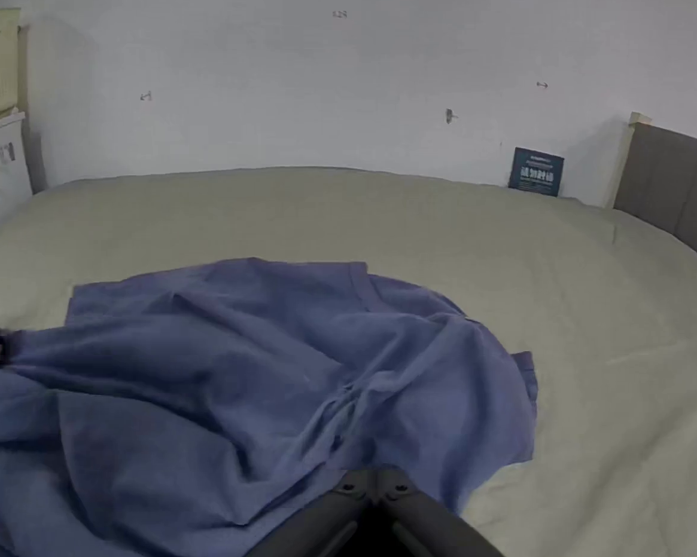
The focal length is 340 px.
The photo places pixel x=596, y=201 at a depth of 37 inches.
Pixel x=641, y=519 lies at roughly 5 inches from the camera.
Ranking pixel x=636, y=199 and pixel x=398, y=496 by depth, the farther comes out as pixel x=636, y=199.
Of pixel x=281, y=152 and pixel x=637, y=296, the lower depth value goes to pixel x=637, y=296.
